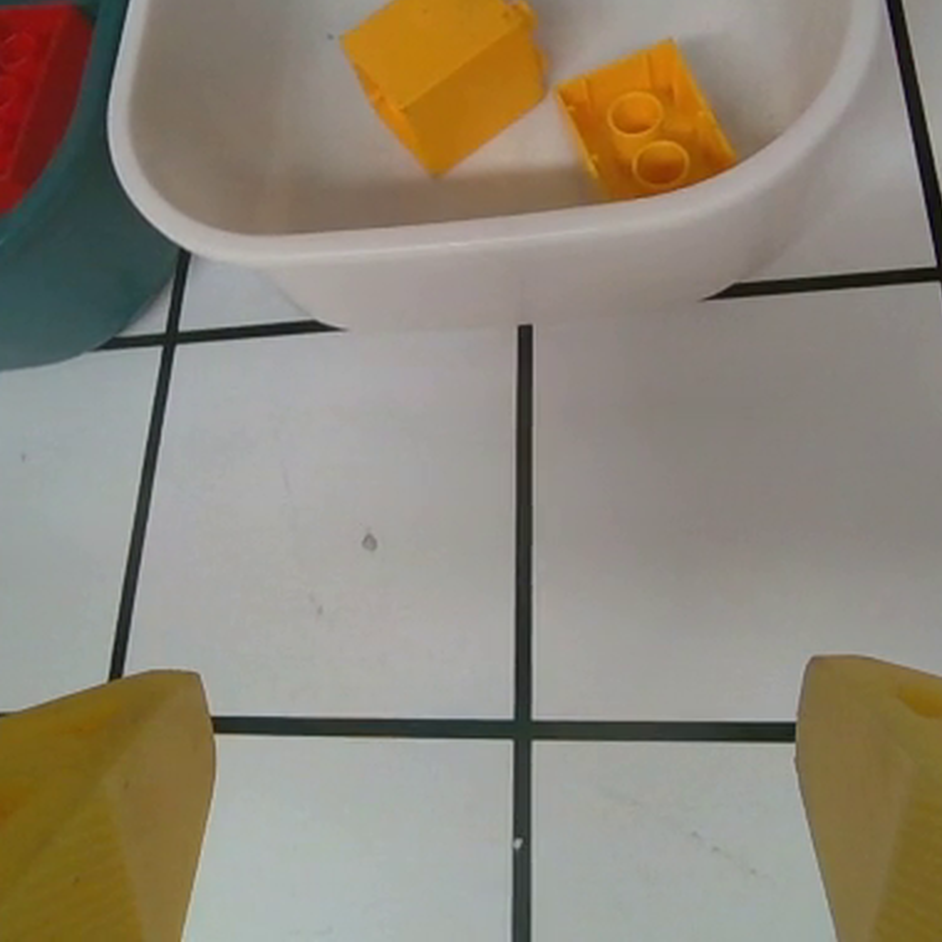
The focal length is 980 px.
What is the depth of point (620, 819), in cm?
19.6
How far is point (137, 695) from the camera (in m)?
0.08
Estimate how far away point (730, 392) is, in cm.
22.6
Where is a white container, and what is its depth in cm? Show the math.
Pixel: (479, 286)
Opposite edges: (125, 40), (876, 40)
Apparent size = 876 - 125 = 751 px
True size ≈ 16.1 cm
Distance = focal length × true size / apparent size = 980 × 16.1 / 751 = 21.0 cm
